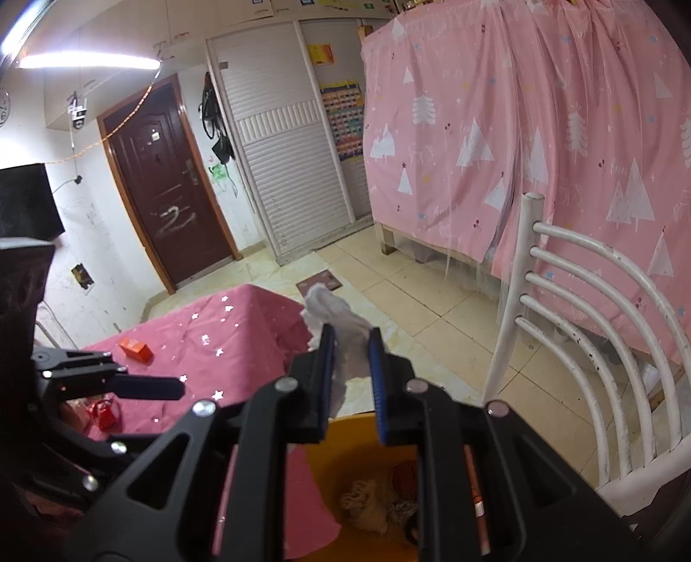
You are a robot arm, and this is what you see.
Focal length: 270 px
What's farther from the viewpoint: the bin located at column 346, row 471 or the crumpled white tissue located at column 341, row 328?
bin
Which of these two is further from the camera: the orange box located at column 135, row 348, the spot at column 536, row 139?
spot at column 536, row 139
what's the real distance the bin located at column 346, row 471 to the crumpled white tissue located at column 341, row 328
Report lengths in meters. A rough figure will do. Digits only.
0.38
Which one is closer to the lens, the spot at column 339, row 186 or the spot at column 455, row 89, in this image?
spot at column 455, row 89
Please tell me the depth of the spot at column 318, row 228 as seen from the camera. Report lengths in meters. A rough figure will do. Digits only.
2.24
